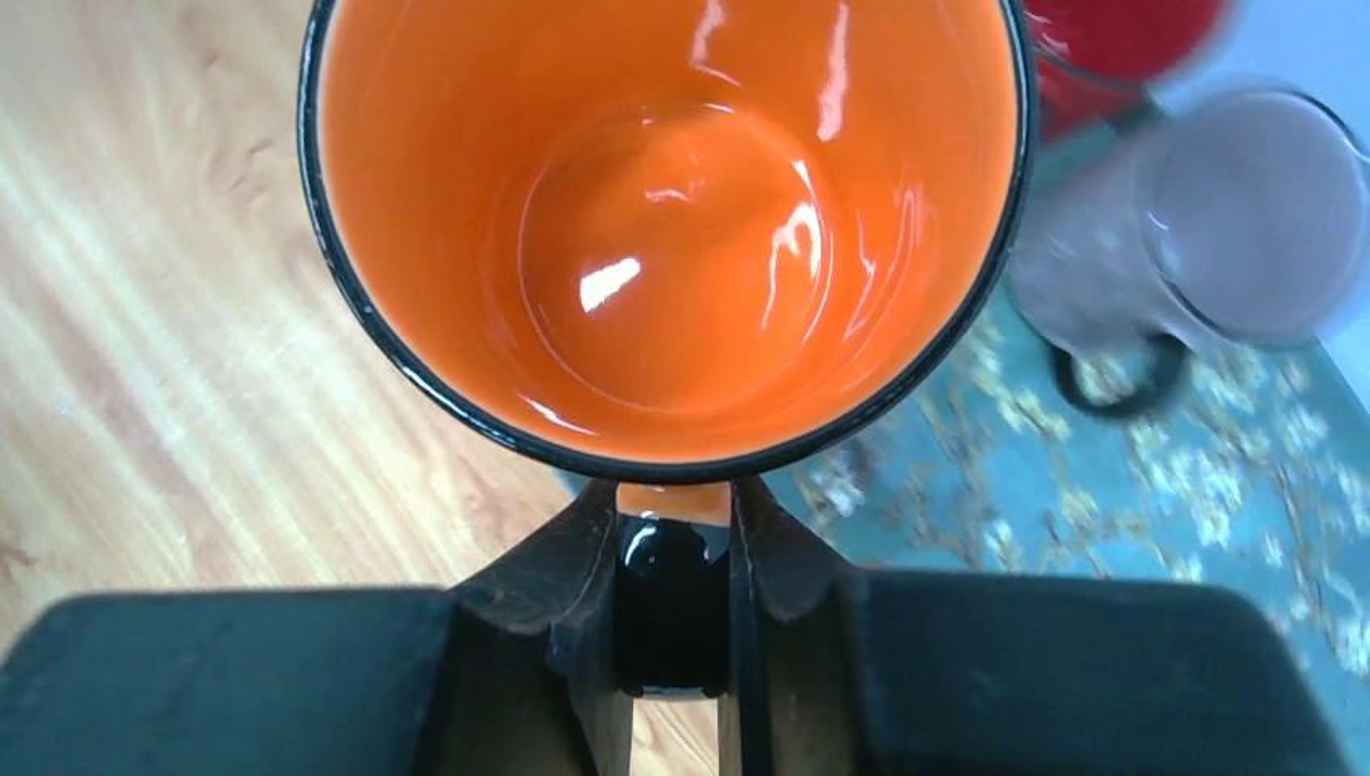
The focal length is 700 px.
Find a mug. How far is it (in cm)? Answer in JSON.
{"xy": [663, 202], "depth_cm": 14.0}
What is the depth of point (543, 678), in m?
0.062
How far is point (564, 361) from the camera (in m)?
0.142
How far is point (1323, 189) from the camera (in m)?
0.231
